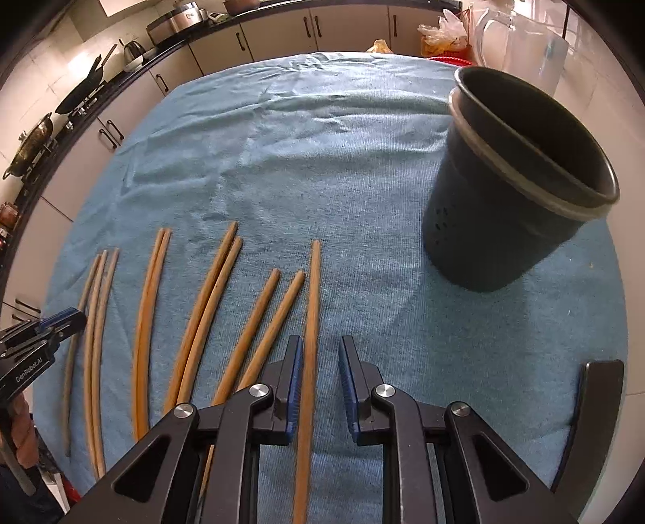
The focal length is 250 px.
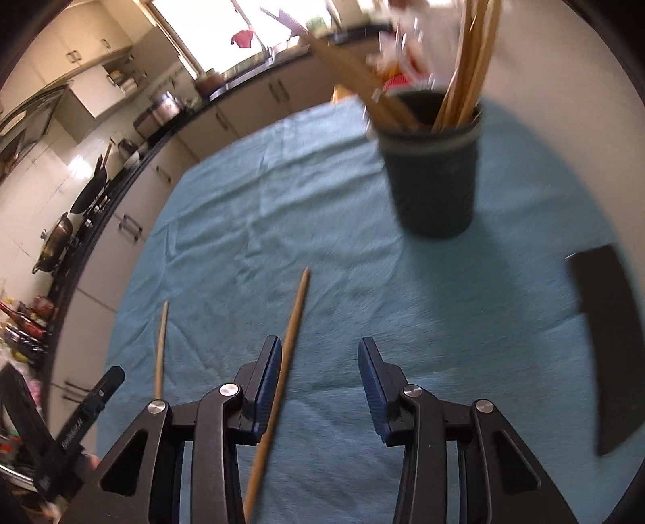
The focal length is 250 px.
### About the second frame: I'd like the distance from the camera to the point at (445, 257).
Approximately 6.8 inches.

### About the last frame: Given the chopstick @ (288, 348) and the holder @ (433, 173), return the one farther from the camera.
The chopstick, by depth.

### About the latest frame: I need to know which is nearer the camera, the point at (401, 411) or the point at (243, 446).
The point at (401, 411) is closest.

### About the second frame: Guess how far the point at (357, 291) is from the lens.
That's 7.4 inches.

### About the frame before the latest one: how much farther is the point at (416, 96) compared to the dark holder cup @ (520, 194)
5.6 inches.

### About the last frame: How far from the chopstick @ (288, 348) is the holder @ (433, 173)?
Somewhere around 6.2 inches.

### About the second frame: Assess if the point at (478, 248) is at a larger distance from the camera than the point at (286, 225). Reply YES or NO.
NO

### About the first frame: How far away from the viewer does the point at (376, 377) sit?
The camera is 3.4 inches from the point at (376, 377).

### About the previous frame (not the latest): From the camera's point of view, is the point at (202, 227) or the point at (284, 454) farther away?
The point at (202, 227) is more distant.

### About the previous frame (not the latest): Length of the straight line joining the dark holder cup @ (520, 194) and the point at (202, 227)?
approx 7.5 inches

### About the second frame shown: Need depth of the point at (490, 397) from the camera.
4.4 inches from the camera.

